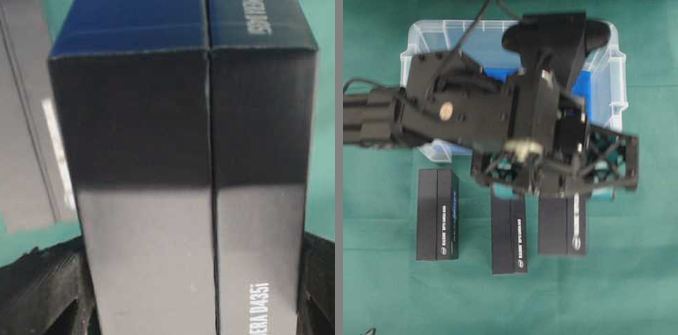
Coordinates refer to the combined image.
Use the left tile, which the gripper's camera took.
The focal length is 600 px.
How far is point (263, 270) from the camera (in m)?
0.151
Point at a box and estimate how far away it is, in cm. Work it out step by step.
Position in the image: (189, 234)
Edge pixels: (78, 213), (304, 213)
Size in pixels = 304 - 78 = 226 px
Physical size ~ 5.3 cm
Distance = focal length * physical size / size in pixels = 600 * 5.3 / 226 = 14.1 cm
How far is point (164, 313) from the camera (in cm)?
15.8
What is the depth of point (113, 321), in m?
0.159
